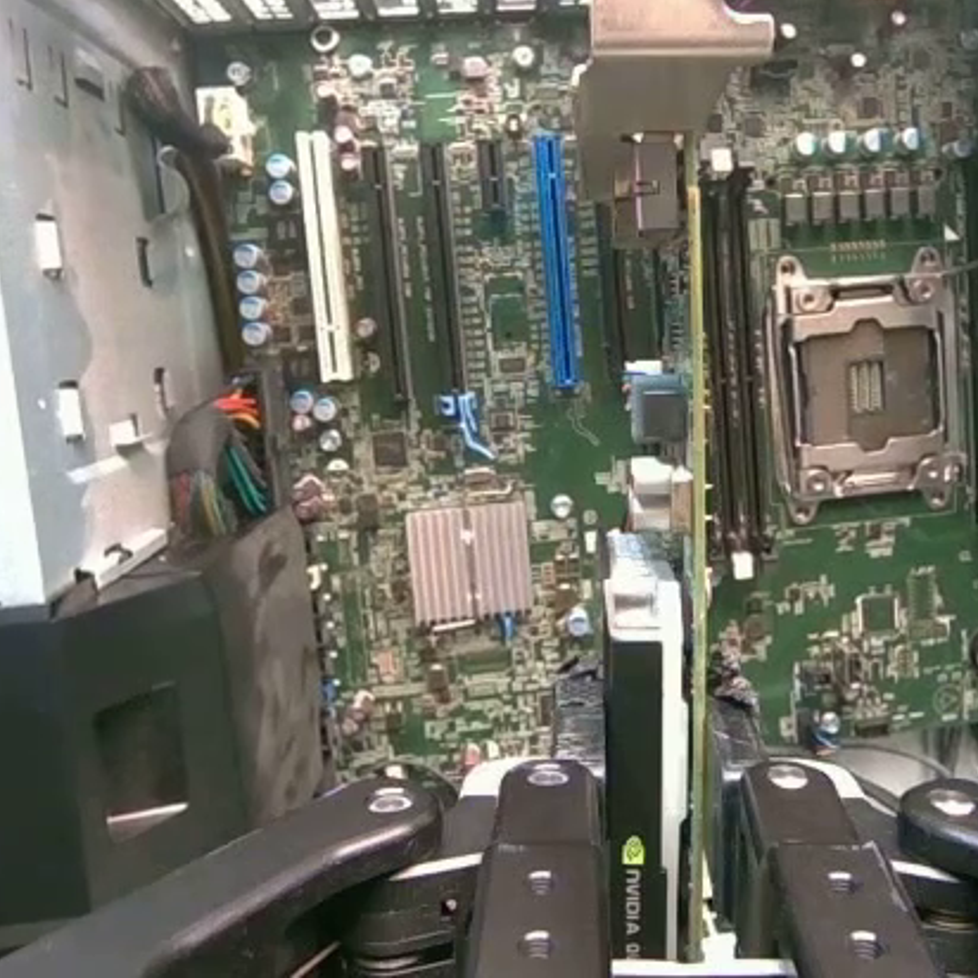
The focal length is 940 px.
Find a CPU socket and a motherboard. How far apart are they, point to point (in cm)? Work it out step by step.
CPU socket: at (862, 371), depth ≈ 36.1 cm
Motherboard: at (483, 366), depth ≈ 34.6 cm
Gap in the image plane ≈ 14.4 cm
Depth gap = 36.1 − 34.6 = 1.5 cm
Total distance = √(gap in the image plane² + depth gap²) = √(14.4² + 1.5²) = 14.5 cm
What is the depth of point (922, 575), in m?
0.374
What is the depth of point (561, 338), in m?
0.339
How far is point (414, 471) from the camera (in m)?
0.347
